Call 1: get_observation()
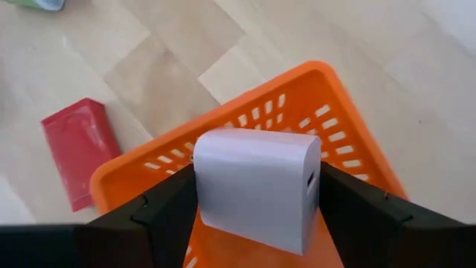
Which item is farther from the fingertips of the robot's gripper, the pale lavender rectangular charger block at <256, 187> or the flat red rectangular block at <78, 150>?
flat red rectangular block
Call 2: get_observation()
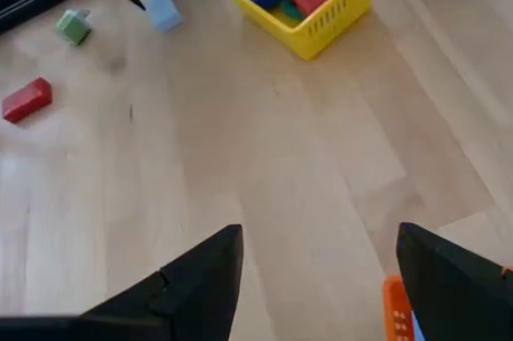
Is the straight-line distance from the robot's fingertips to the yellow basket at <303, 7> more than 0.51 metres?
Nope
